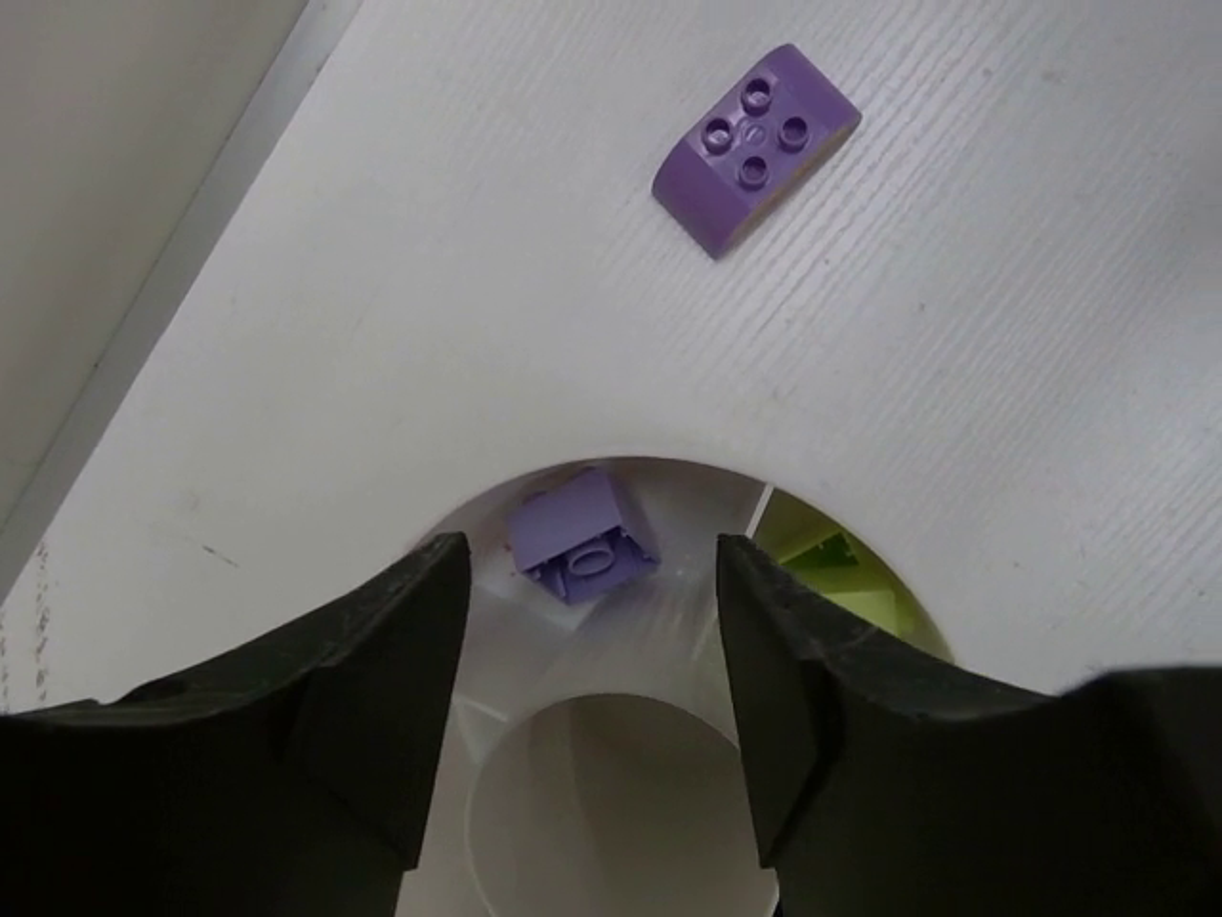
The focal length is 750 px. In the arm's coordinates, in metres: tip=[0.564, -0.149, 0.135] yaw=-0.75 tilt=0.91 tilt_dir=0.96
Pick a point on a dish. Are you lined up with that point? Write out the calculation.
Dish: pixel (478, 501)
Going straight down, the gripper lands at: (635, 527)
Offset right in the image ≈ -0.063 m
Offset up in the image ≈ 0.006 m
Image right, in the arm's axes = (cos(yaw), sin(yaw)) = (cos(-0.75), sin(-0.75)) = (0.732, -0.682)
Image up, in the arm's axes = (-sin(yaw), cos(yaw)) = (0.682, 0.732)
Move = offset right · image right + offset up · image up = -0.063 · (0.732, -0.682) + 0.006 · (0.682, 0.732) = (-0.042, 0.047) m
Goal = tip + move = (0.564, -0.149) + (-0.042, 0.047) = (0.522, -0.102) m
Distance to move = √((-0.042)² + 0.047²) = 0.063 m
Lined up (within 0.02 m)? 0.063 ≥ 0.02, so no
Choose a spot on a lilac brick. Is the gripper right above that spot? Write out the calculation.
Lilac brick: pixel (583, 539)
Going straight down, the gripper lands at: (635, 527)
Offset right in the image ≈ -0.013 m
Offset up in the image ≈ -0.002 m
Image right, in the arm's axes = (cos(yaw), sin(yaw)) = (cos(-0.75), sin(-0.75)) = (0.732, -0.682)
Image up, in the arm's axes = (-sin(yaw), cos(yaw)) = (0.682, 0.732)
Move = offset right · image right + offset up · image up = -0.013 · (0.732, -0.682) + (-0.002) · (0.682, 0.732) = (-0.011, 0.007) m
Goal = tip + move = (0.564, -0.149) + (-0.011, 0.007) = (0.553, -0.142) m
Distance to move = √((-0.011)² + 0.007²) = 0.013 m
Lined up (within 0.02 m)? 0.013 < 0.02, so yes
